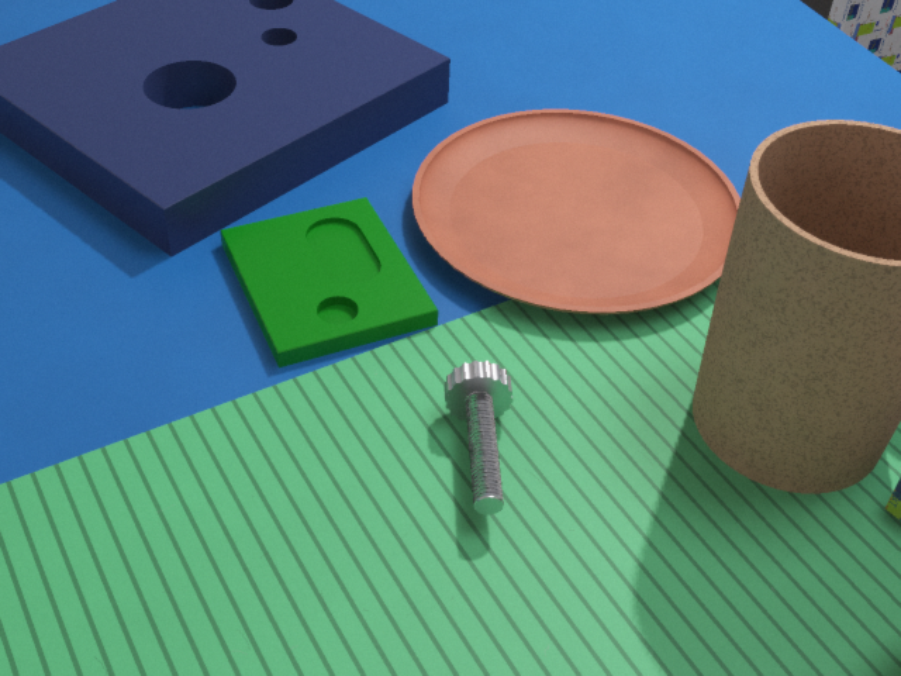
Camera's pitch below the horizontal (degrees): 44
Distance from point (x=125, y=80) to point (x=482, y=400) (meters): 0.291
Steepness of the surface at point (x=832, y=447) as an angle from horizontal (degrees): 88
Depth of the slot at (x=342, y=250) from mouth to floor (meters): 0.003
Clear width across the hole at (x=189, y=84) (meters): 0.050
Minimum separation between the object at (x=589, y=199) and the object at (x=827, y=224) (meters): 0.033
